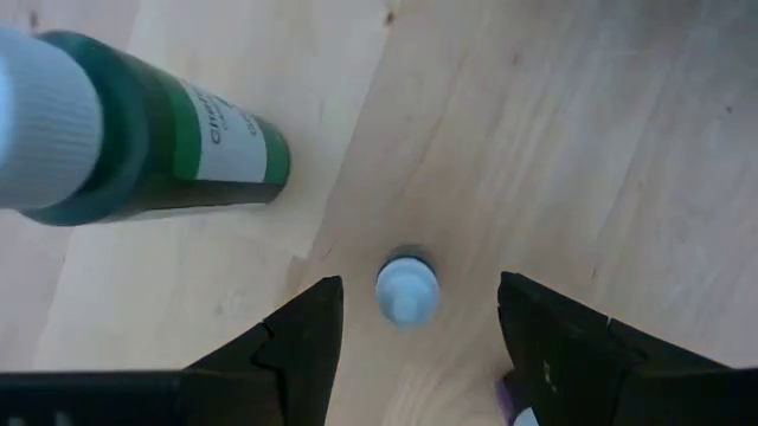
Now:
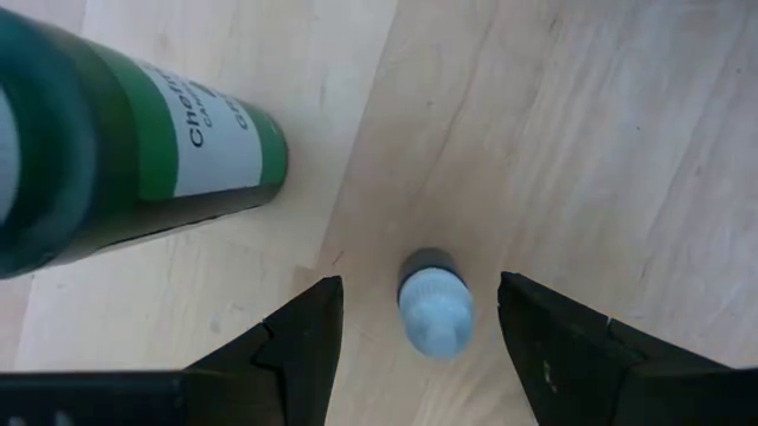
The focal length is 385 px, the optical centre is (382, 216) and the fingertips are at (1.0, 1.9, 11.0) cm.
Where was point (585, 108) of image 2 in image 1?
[543, 127]
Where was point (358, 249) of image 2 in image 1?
[347, 242]
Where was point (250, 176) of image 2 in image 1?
[256, 174]
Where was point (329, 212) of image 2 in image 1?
[323, 209]
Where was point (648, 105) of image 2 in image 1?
[594, 130]
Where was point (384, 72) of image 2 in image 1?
[374, 93]
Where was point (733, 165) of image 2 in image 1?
[670, 180]
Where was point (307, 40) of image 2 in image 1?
[309, 64]
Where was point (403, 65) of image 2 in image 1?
[390, 88]
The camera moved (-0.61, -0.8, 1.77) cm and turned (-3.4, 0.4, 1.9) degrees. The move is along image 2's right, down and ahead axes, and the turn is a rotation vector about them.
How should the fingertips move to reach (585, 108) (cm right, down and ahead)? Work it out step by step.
In image 1: (543, 127)
Lens distortion: small
Without the rotation = (543, 127) rotated by (3.4, -0.4, -1.9) degrees = (539, 98)
Parallax in x = 539 - 585 = -46 px
Pixels from centre = 539 - 382 = 157 px
Depth = (focal length * move right - pixels from centre * move ahead) / parallax = (385 * (-0.61) - 157 * 1.77) / (-46) = (-234.85 - 277.89) / (-46) = -512.74 / (-46) = 11.1 cm
Right of the camera = (x - centre x) * depth / focal length = (585 - 382) * 11.1 / 385 = 5.9 cm
Down from the camera = (y - centre y) * depth / focal length = (108 - 216) * 11.1 / 385 = -3.1 cm
From the fingertips = (right, down, depth) - fingertips = (5.9, -3.1, 11.1) - (1.0, 1.9, 11.0) = (4.9, -5.0, 0.1) cm
Between the fingers? no
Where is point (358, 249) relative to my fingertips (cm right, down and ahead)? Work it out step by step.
In image 1: (347, 242)
Lens distortion: small
Without the rotation = (347, 242) rotated by (3.4, -0.4, -1.9) degrees = (345, 220)
Parallax in y = 220 - 249 = -29 px
Pixels from centre = 220 - 216 = 4 px
Depth = (focal length * move down - pixels from centre * move ahead) / parallax = (385 * (-0.8) - 4 * 1.77) / (-29) = (-308 - 7.08) / (-29) = -315.08 / (-29) = 10.9 cm
Right of the camera = (x - centre x) * depth / focal length = (358 - 382) * 10.9 / 385 = -0.7 cm
Down from the camera = (y - centre y) * depth / focal length = (249 - 216) * 10.9 / 385 = 0.9 cm
From the fingertips = (right, down, depth) - fingertips = (-0.7, 0.9, 10.9) - (1.0, 1.9, 11.0) = (-1.7, -1.0, -0.1) cm
Between the fingers? yes
